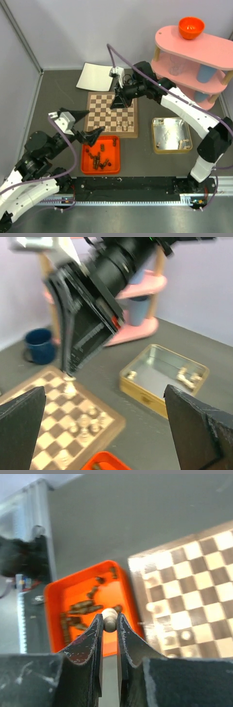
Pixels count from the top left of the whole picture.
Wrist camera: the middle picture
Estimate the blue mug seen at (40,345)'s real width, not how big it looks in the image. Probably around 8.9 centimeters.
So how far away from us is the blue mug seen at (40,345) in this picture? Estimated at 60.3 centimeters.
